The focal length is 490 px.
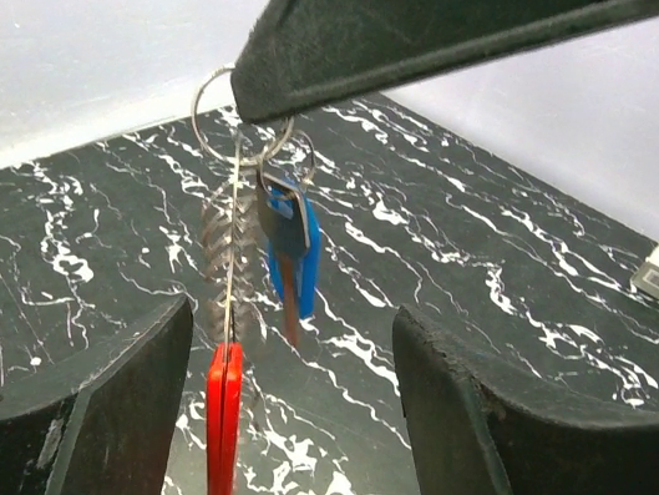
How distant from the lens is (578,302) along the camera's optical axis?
0.48 meters

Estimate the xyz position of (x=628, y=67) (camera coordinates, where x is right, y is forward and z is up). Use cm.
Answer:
(34.4, 58.7, 20.7)

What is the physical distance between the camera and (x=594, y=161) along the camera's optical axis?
648mm

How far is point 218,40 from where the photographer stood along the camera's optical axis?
639 mm

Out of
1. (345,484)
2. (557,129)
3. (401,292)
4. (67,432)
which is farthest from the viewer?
(557,129)

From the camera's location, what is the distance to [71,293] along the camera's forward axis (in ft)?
1.26

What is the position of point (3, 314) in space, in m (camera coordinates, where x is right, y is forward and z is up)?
(-0.253, 0.358, -0.052)

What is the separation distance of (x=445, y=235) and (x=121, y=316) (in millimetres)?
333

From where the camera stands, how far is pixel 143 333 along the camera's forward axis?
0.359 feet

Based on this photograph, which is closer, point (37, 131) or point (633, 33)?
point (37, 131)

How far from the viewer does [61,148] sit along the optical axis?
532 millimetres

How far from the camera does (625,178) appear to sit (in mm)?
629

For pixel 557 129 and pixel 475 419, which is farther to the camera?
pixel 557 129

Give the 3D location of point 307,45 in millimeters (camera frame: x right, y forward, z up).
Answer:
(-5, 103, 43)

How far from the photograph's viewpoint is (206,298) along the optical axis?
15.97 inches

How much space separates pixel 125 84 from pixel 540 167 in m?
0.55

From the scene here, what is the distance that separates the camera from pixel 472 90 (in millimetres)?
729

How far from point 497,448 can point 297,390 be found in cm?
29.6

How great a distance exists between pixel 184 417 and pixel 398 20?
0.30m

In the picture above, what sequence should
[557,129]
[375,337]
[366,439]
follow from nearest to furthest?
[366,439]
[375,337]
[557,129]

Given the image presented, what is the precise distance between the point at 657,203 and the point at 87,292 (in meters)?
0.64

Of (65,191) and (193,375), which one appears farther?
(65,191)

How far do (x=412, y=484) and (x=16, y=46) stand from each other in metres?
0.54
